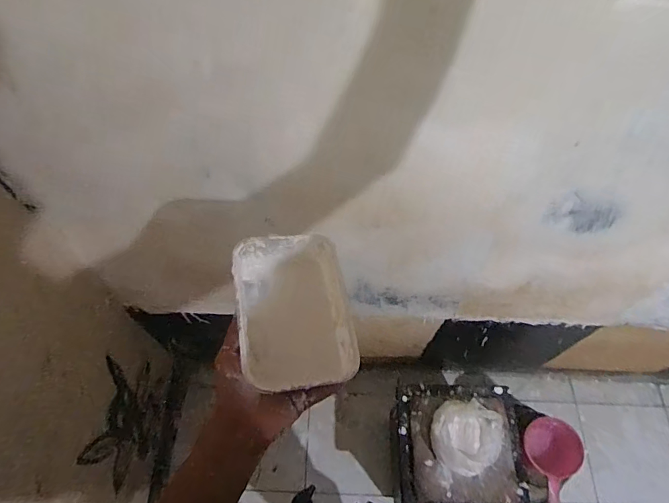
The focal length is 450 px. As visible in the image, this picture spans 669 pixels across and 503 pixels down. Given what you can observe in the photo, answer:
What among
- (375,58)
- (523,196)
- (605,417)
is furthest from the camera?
(605,417)

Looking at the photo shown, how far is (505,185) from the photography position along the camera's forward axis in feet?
2.151

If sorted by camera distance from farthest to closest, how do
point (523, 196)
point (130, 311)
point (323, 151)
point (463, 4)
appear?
point (130, 311), point (523, 196), point (323, 151), point (463, 4)

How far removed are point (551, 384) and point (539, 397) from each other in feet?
0.194

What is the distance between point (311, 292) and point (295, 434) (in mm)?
1009

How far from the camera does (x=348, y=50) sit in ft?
1.532

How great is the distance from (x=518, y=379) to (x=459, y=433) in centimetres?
62.1

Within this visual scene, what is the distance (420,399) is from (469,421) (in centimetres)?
12.2

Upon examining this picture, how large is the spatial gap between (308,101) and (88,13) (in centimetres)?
24.7

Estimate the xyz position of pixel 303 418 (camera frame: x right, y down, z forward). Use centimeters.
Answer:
(-9.5, 51.8, 138.4)

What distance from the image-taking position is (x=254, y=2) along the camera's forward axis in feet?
1.435

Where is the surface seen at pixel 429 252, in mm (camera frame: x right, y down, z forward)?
(178, 2, 837)

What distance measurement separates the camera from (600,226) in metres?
0.740

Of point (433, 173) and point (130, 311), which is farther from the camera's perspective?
point (130, 311)

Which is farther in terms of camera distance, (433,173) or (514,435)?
(514,435)

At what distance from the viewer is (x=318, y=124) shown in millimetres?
567

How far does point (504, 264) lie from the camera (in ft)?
2.830

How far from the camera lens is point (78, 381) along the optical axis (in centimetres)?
90.5

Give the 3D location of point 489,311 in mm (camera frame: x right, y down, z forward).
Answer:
(371, 142, 1070)

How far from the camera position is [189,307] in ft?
3.607

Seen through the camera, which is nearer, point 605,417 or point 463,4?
point 463,4

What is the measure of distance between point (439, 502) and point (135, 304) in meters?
0.831

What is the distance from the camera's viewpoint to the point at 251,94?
0.541 meters
